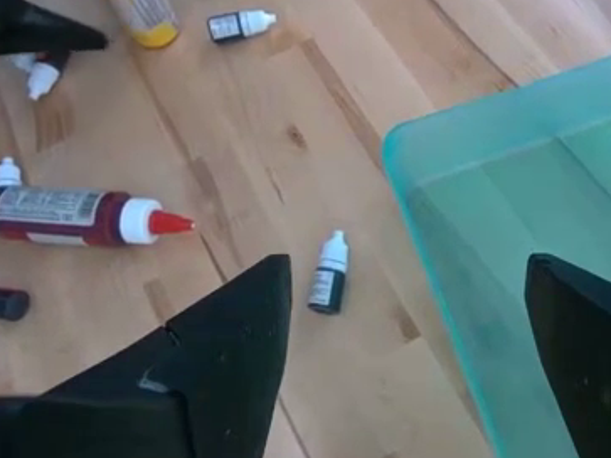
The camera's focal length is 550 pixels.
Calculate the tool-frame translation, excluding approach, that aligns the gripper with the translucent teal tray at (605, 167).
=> 13.9 centimetres right / 5.2 centimetres down
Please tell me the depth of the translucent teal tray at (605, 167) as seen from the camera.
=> around 35.0 centimetres
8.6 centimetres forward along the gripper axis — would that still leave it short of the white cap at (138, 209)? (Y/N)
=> Y
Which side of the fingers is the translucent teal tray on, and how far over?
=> 13.9 centimetres right
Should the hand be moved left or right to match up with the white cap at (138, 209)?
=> left
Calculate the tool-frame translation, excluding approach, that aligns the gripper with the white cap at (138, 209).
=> 15.0 centimetres left / 6.9 centimetres down
